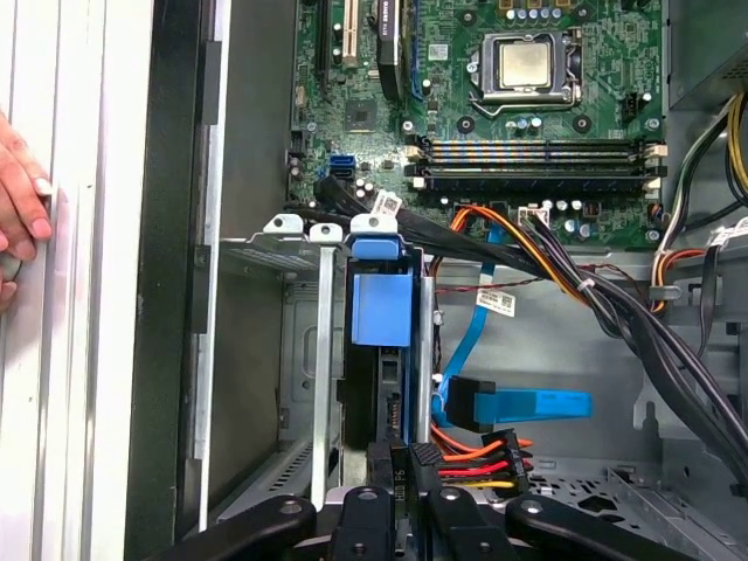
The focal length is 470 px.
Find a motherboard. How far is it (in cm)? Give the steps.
Location: (518, 108)
Opposite edges: (292, 125), (664, 125)
Span in pixels = 664 - 292 = 372 px
Real span: about 24.6 cm
Distance = focal length * real span / span in pixels = 470 * 24.6 / 372 = 31.1 cm
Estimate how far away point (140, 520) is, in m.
0.158
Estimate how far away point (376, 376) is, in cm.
17.4
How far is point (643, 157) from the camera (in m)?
0.285
